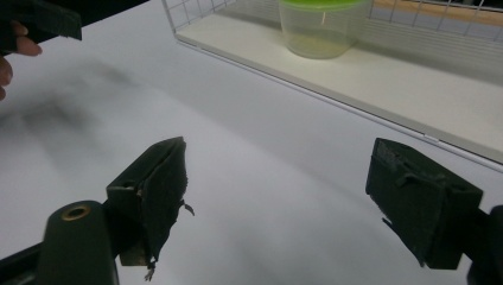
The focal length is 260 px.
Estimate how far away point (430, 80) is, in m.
0.23
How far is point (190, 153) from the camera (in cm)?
22.2
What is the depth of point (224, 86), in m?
0.29
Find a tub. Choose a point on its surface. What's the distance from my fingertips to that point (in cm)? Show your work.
Where the fingertips would meet: at (271, 157), depth ≈ 11.2 cm
Tub: at (320, 27), depth ≈ 24.7 cm
Ahead = object depth - fingertip depth = 24.7 - 11.2 = 13.5 cm
Right of the fingertips ≈ 5.8 cm
Down from the fingertips ≈ -11.6 cm
Straight-line distance = √(ahead² + right² + down²) = √(13.5² + 5.8² + (-11.6)²) = 18.7 cm
